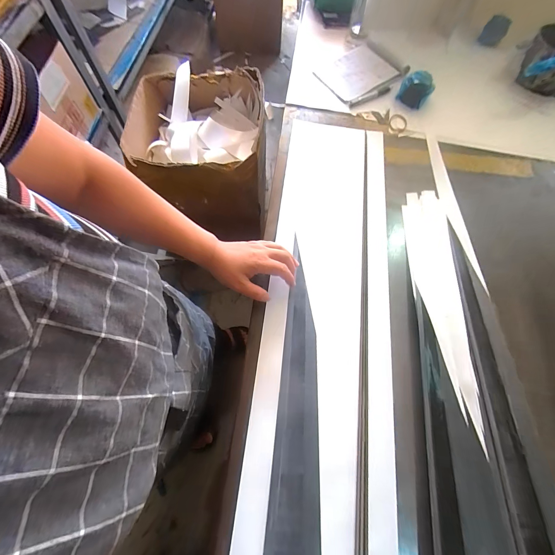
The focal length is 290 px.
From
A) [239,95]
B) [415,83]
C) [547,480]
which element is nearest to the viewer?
[547,480]

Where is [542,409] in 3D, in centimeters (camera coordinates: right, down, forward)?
(39.8, 19.8, 43.0)

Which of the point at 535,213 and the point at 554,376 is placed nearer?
the point at 554,376

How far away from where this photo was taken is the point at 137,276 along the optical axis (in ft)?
0.71

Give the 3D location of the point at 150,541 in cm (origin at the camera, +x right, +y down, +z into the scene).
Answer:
(-42.2, 87.7, 95.1)

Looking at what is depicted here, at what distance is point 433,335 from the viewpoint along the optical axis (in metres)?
0.46

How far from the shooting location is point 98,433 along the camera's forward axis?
18.0cm

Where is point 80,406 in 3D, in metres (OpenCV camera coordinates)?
(-0.117, 0.077, 0.169)

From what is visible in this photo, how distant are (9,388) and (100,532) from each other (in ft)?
0.37

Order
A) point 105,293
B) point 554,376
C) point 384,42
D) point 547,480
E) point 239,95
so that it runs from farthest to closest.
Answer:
1. point 239,95
2. point 384,42
3. point 554,376
4. point 547,480
5. point 105,293

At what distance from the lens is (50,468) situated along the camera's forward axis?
6.13 inches

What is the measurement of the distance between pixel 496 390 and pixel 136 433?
1.671 ft

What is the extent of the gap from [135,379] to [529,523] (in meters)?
0.53

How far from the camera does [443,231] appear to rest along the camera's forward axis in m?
0.55

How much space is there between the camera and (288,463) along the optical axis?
399 millimetres

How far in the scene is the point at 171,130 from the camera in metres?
1.21

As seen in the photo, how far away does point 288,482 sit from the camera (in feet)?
1.27

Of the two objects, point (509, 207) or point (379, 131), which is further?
point (379, 131)

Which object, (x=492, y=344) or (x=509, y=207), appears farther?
(x=509, y=207)

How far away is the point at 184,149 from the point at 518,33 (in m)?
1.20

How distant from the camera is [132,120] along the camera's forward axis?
1152 mm

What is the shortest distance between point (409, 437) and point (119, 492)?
396 mm

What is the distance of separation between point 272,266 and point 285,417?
0.746 ft
